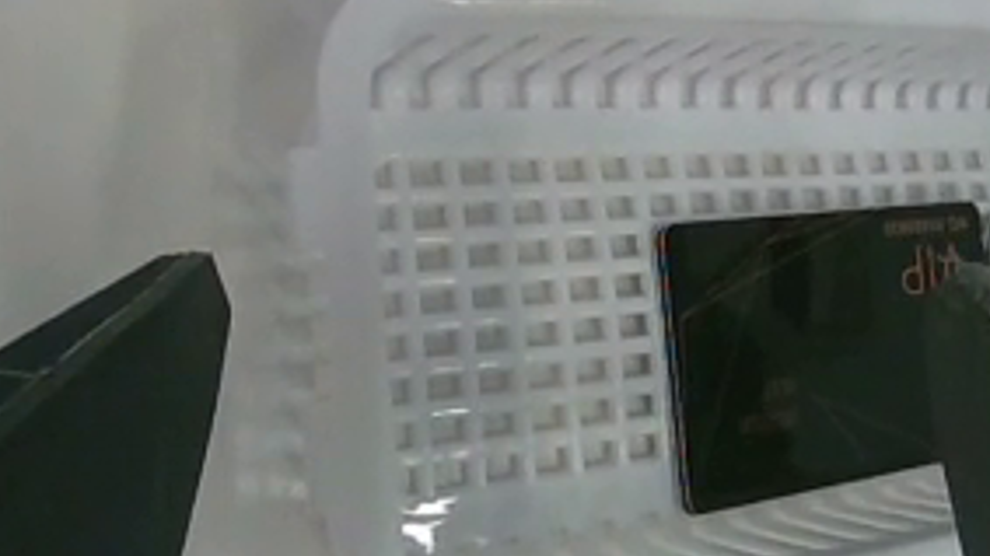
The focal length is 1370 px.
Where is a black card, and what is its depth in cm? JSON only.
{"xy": [792, 312], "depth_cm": 26.8}
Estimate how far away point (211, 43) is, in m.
0.225
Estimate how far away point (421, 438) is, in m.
0.230
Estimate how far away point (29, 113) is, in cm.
20.9
